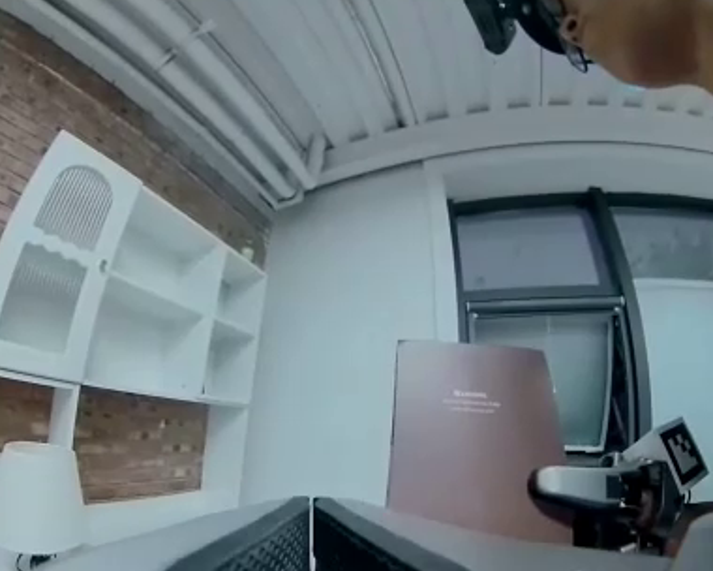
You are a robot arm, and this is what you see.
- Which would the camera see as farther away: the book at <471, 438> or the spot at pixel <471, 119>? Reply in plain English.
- Checking the book at <471, 438> against the spot at pixel <471, 119>, the farther from the camera turns out to be the spot at pixel <471, 119>.
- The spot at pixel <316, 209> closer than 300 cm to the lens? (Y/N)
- Y.
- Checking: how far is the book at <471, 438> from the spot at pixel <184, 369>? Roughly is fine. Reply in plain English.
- From the book at <471, 438> to the spot at pixel <184, 369> it is 101 cm.
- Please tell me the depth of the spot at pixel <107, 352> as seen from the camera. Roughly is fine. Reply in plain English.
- The distance between the camera and the spot at pixel <107, 352> comes out to 75 cm.
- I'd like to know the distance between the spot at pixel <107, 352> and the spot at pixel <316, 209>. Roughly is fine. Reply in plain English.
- Going straight from the spot at pixel <107, 352> to the spot at pixel <316, 209> covers 148 cm.
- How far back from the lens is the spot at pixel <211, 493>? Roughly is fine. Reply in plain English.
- The spot at pixel <211, 493> has a depth from the camera of 94 cm.
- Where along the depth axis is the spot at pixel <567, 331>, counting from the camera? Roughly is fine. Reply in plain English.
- The camera sees the spot at pixel <567, 331> at a depth of 132 cm.
